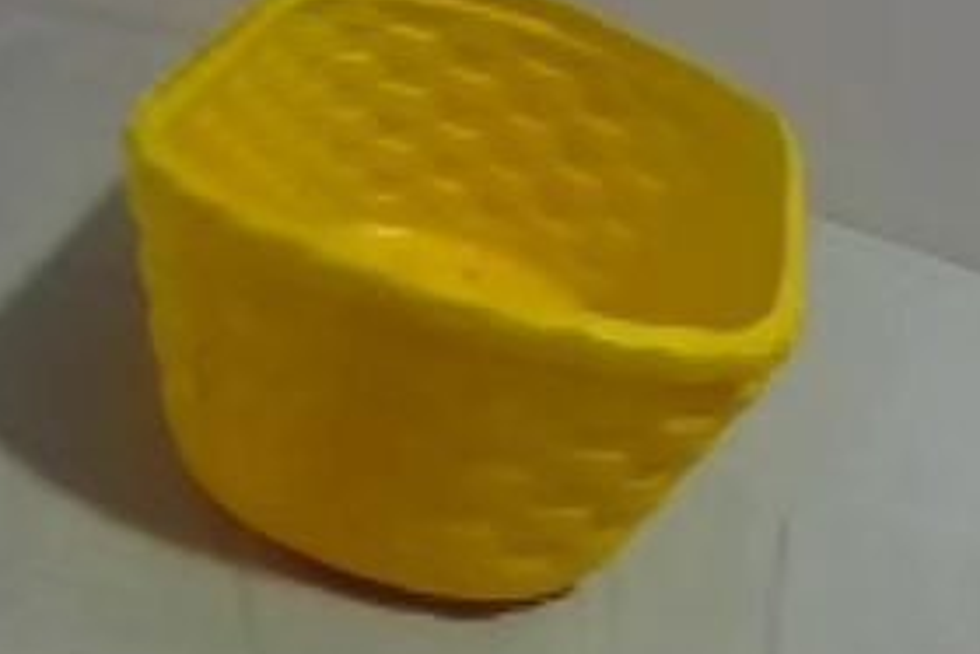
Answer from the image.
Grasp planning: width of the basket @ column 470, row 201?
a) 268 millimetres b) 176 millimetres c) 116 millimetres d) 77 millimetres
b)
